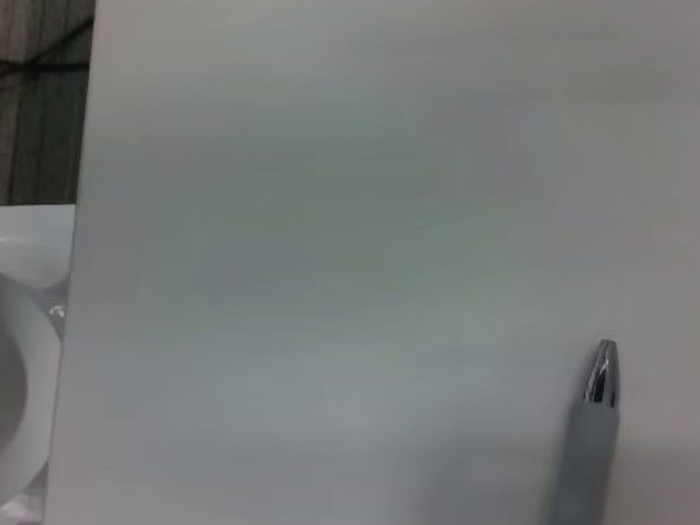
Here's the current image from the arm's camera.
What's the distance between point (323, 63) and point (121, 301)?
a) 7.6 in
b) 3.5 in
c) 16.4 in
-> b) 3.5 in
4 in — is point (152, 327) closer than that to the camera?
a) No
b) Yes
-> a) No
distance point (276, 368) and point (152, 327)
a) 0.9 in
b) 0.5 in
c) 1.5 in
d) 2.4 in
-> c) 1.5 in
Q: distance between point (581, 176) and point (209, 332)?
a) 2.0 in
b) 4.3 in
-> b) 4.3 in
